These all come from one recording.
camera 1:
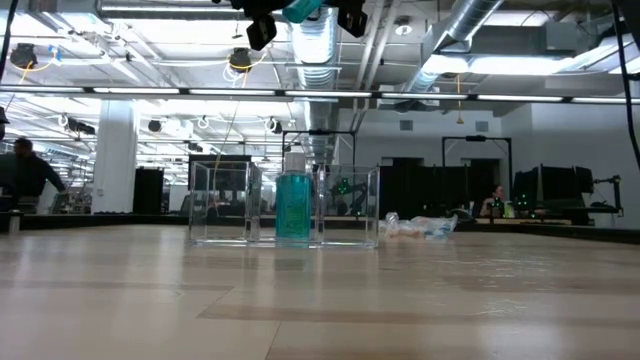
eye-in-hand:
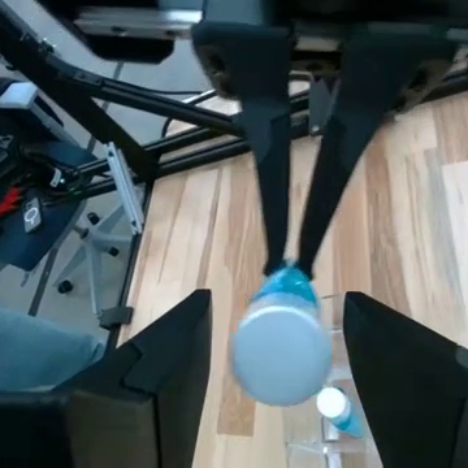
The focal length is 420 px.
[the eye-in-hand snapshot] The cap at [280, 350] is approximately 0.02 m in width.
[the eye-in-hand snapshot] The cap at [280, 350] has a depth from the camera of 0.09 m.
